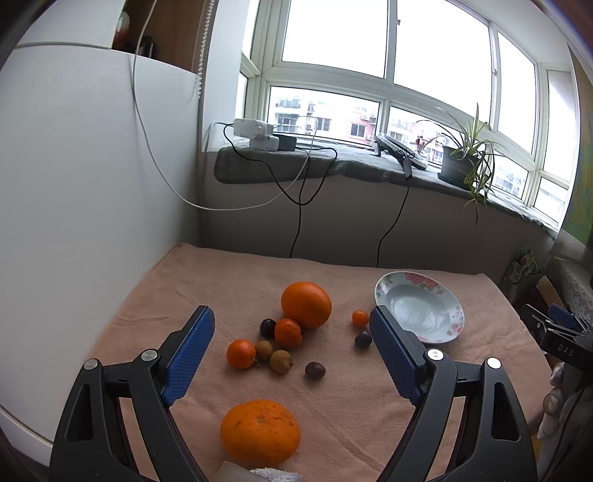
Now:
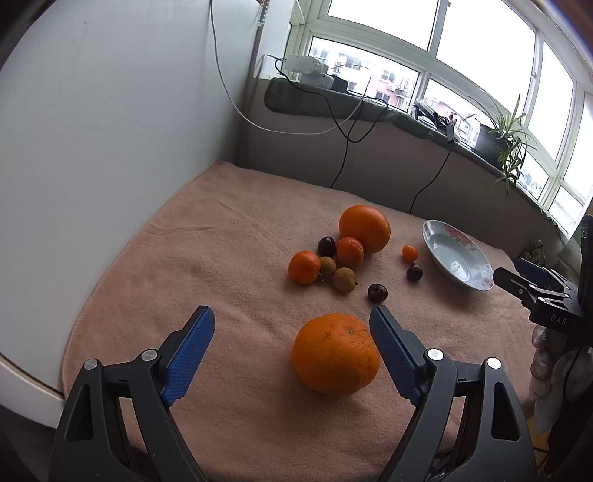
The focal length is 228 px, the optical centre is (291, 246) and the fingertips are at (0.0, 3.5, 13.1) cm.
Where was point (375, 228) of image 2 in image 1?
[312, 307]
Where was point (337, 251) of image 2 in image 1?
[275, 334]
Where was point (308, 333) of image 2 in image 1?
[227, 420]
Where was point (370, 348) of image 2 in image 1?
[278, 434]
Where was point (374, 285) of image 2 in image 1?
[310, 364]
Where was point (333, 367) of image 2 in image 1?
[244, 449]
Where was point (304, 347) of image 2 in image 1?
[224, 430]
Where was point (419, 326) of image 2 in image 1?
[363, 397]
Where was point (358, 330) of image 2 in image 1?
[269, 418]
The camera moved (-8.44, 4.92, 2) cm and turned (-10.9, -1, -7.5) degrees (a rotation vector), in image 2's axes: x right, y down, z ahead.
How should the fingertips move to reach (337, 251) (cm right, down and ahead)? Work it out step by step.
In image 1: (275, 334)
Lens distortion: small
With the camera's turn undone = (275, 334) rotated by (10.9, 1, 7.5) degrees = (272, 285)
Parallax in x = 272 - 337 = -65 px
Pixels from centre = 272 - 291 = -19 px
Depth = (focal length * move right - pixels from centre * move ahead) / parallax = (228 * (-8.44) - (-19) * 2) / (-65) = (-1924.32 - (-38)) / (-65) = -1886.32 / (-65) = 29.0 cm
Right of the camera = (x - centre x) * depth / focal length = (337 - 291) * 29.0 / 228 = 5.9 cm
Down from the camera = (y - centre y) * depth / focal length = (251 - 246) * 29.0 / 228 = 0.6 cm
Offset = (right, down, depth) - fingertips = (5.9, 0.6, 29.0) - (0.0, 3.5, 13.1) = (5.9, -2.9, 15.9) cm
Between the fingers? no
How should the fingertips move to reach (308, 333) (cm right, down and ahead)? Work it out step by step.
In image 1: (227, 420)
Lens distortion: too large to triangulate
Depth ~ 16.1 cm
Right of the camera ~ 1.2 cm
Down from the camera ~ 6.5 cm
Offset = (right, down, depth) - fingertips = (1.2, 6.5, 16.1) - (0.0, 3.5, 13.1) = (1.2, 3.0, 3.0) cm
Between the fingers? no
